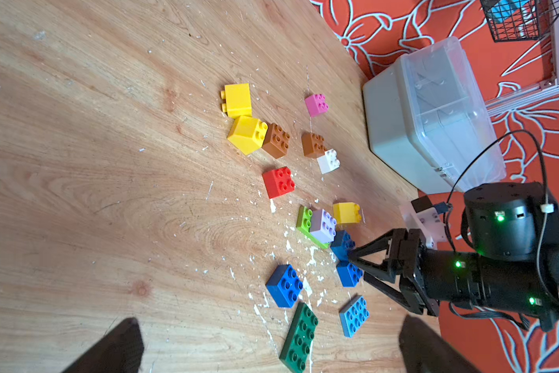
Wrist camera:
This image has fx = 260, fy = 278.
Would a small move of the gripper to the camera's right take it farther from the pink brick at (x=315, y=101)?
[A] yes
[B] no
[B] no

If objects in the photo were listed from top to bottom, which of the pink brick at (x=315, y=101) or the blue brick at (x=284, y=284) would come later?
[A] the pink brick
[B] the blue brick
[B] the blue brick

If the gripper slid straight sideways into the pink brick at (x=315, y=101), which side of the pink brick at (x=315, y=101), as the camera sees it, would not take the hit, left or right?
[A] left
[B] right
[B] right

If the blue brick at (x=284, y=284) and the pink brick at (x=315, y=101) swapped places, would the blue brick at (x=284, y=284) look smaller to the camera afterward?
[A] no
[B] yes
[B] yes

